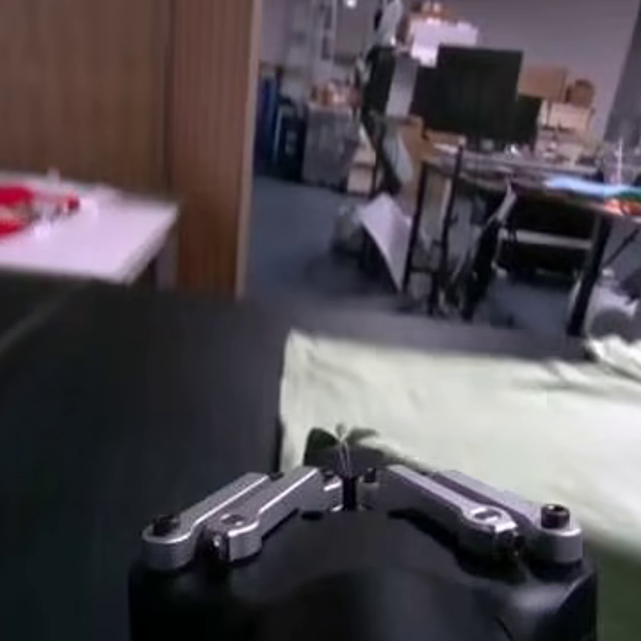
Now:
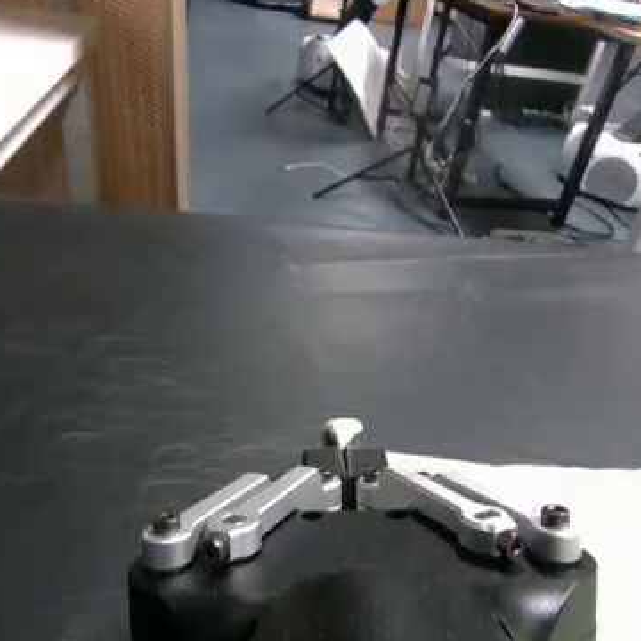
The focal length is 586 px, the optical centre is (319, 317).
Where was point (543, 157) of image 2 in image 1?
[556, 310]
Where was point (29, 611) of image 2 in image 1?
[189, 416]
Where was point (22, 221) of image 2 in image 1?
[164, 296]
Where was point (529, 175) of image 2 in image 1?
[542, 324]
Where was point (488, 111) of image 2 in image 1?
[504, 270]
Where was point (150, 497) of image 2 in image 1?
[235, 393]
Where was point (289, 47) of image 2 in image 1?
[327, 216]
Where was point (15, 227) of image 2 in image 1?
[160, 298]
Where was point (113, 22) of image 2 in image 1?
[199, 196]
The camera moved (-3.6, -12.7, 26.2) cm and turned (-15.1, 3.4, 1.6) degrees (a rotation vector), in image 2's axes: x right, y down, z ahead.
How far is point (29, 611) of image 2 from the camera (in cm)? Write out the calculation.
Match in image 1: (189, 416)
Lens distortion: small
Without the rotation = (189, 416) rotated by (15.1, -3.4, -1.6) degrees = (154, 265)
Shift in y = 265 − 611 = -346 px
Pixels from centre = 265 − 317 = -52 px
Depth = (focal length × move down − pixels from centre × move ahead) ÷ shift = (586 × (-12.7) − (-52) × 26.2) ÷ (-346) = (-7442.2 − (-1362.4)) ÷ (-346) = -6079.8 ÷ (-346) = 17.6 cm
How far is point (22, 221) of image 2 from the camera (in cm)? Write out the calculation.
Match in image 1: (164, 296)
Lens distortion: small
Without the rotation = (164, 296) rotated by (15.1, -3.4, -1.6) degrees = (115, 139)
Shift in x = 115 − 22 = 93 px
Pixels from centre = 115 − 319 = -204 px
Depth = (focal length × move right − pixels from centre × move ahead) ÷ shift = (586 × (-3.6) − (-204) × 26.2) ÷ 93 = (-2109.6 − (-5344.8)) ÷ 93 = 3235.2 ÷ 93 = 34.8 cm
